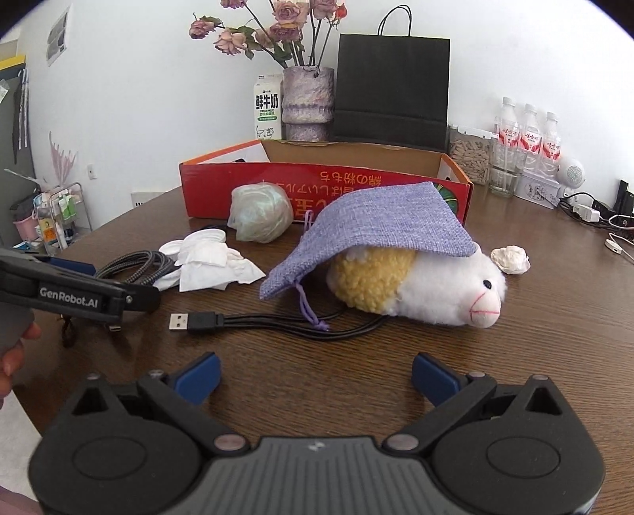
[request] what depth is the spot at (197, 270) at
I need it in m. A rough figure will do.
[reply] roughly 0.21m
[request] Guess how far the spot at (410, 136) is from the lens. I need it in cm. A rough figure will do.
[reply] roughly 56cm
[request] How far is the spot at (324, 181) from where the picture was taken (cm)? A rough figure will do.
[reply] roughly 28cm
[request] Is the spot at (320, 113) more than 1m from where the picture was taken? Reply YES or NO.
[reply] NO
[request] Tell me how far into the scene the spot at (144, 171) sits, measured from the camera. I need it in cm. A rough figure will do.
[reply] roughly 103cm
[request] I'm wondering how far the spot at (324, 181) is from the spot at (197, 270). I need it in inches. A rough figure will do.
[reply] roughly 6in
